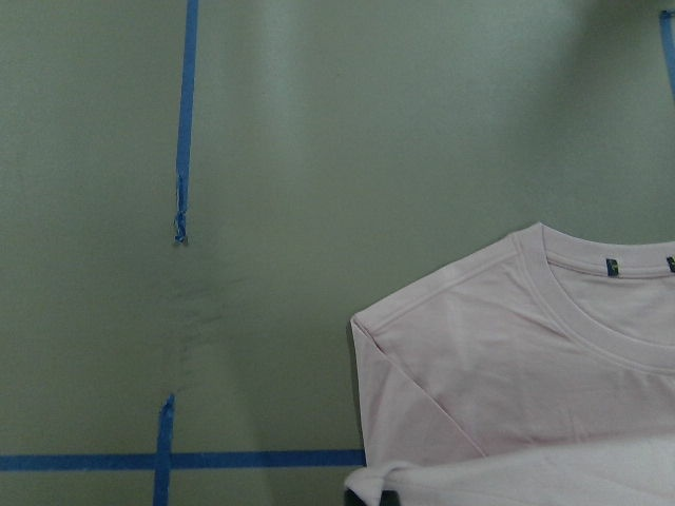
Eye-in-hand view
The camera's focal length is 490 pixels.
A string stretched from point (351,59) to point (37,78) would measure 10 inches.
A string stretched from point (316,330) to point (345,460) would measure 3 inches.
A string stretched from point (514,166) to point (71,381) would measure 14 inches.
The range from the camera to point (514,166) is 15 inches.
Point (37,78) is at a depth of 16 inches.
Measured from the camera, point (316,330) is 14 inches away.
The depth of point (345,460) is 13 inches.
